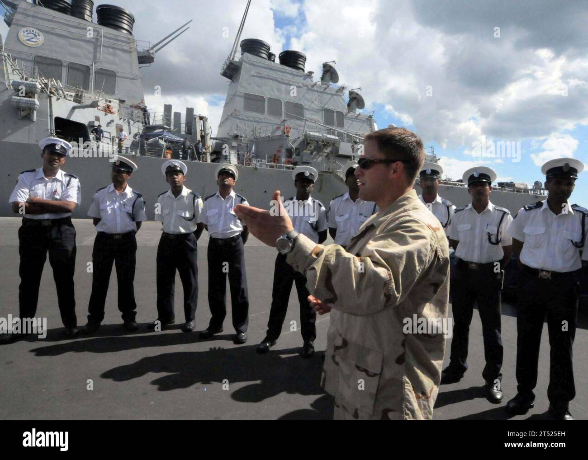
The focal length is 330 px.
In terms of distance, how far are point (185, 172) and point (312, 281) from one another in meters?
3.67

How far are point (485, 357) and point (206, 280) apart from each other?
4.84m

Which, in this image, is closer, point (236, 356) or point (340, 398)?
point (340, 398)

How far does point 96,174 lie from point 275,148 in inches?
335

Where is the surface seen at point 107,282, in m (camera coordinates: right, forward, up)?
(-2.21, 3.90, -0.62)

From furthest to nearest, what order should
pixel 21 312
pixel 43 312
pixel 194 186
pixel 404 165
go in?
pixel 194 186 → pixel 43 312 → pixel 21 312 → pixel 404 165

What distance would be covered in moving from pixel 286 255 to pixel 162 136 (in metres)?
16.2

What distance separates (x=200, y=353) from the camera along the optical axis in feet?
11.0

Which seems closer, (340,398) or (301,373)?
(340,398)

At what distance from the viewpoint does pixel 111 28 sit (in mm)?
17781

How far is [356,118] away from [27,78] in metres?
17.7

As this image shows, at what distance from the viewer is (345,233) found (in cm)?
386

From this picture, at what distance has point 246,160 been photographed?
1609 centimetres

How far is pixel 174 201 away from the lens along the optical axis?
4176 mm

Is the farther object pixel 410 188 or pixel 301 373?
pixel 301 373

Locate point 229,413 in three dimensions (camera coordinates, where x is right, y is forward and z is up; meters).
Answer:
(-0.46, 2.36, -1.31)

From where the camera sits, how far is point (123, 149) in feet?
47.4

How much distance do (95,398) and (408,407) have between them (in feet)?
7.84

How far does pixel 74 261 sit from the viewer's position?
3604mm

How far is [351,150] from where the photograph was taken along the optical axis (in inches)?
723

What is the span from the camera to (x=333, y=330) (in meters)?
1.30

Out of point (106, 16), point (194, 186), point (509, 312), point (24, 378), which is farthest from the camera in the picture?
point (106, 16)

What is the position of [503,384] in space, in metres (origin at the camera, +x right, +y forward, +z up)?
(1.84, 2.90, -1.37)
